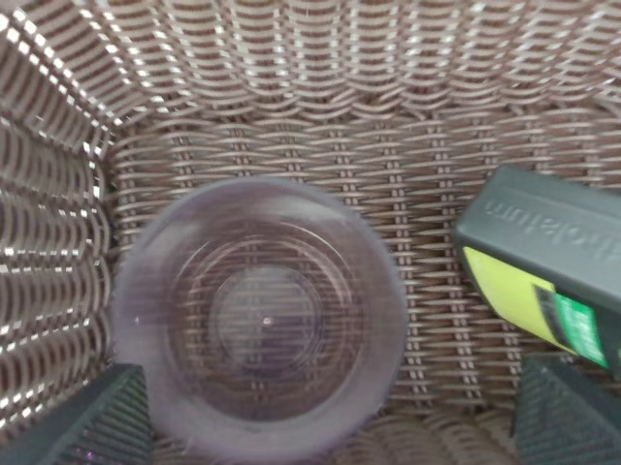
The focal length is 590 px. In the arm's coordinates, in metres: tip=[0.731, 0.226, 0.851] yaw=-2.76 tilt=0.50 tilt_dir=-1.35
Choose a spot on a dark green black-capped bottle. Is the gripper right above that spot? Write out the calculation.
Dark green black-capped bottle: at (539, 267)
Spot straight below the gripper: (298, 336)
Gap right in the picture ≈ 0.074 m
Gap up in the picture ≈ 0.025 m
Picture right, in the arm's axes = (cos(yaw), sin(yaw)) = (cos(-2.76), sin(-2.76)) = (-0.928, -0.372)
Picture up, in the arm's axes = (-sin(yaw), cos(yaw)) = (0.372, -0.928)
Move = gap right * picture right + gap up * picture up = 0.074 * (-0.928, -0.372) + 0.025 * (0.372, -0.928) = (-0.059, -0.051) m
New position = tip + move = (0.731, 0.226) + (-0.059, -0.051) = (0.672, 0.175) m
Length of the move = sqrt((-0.059)^2 + (-0.051)^2) = 0.078 m
Lined up (within 0.02 m)? 0.078 >= 0.02, so no
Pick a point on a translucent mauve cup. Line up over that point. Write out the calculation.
Translucent mauve cup: at (257, 316)
Spot straight below the gripper: (298, 336)
Gap right in the picture ≈ -0.016 m
Gap up in the picture ≈ 0.009 m
Picture right, in the arm's axes = (cos(yaw), sin(yaw)) = (cos(-2.76), sin(-2.76)) = (-0.928, -0.372)
Picture up, in the arm's axes = (-sin(yaw), cos(yaw)) = (0.372, -0.928)
Move = gap right * picture right + gap up * picture up = -0.016 * (-0.928, -0.372) + 0.009 * (0.372, -0.928) = (0.018, -0.002) m
New position = tip + move = (0.731, 0.226) + (0.018, -0.002) = (0.749, 0.224) m
Length of the move = sqrt(0.018^2 + (-0.002)^2) = 0.018 m
Lined up before moving (within 0.02 m)? 0.018 < 0.02, so yes
